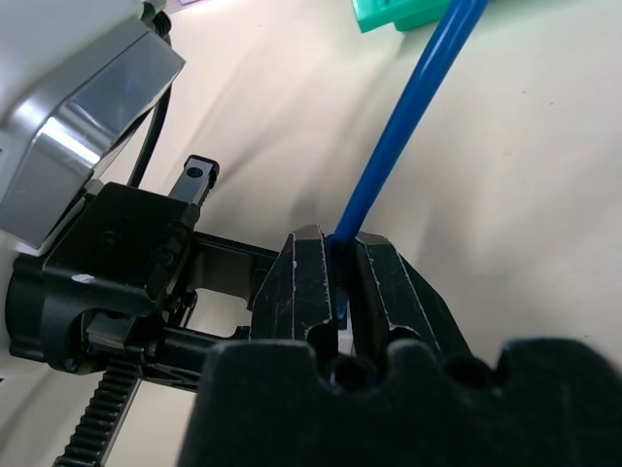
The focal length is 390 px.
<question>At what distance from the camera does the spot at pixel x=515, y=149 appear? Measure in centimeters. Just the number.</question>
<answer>12.9</answer>
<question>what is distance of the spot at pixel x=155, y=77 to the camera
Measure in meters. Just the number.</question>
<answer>0.082</answer>
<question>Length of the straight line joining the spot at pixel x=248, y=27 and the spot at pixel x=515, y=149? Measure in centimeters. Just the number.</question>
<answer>20.3</answer>
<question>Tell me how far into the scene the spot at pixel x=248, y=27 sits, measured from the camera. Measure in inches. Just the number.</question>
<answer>10.2</answer>
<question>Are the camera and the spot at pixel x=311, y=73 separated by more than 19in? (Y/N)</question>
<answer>N</answer>
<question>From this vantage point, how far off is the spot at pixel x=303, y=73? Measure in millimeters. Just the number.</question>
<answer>206</answer>
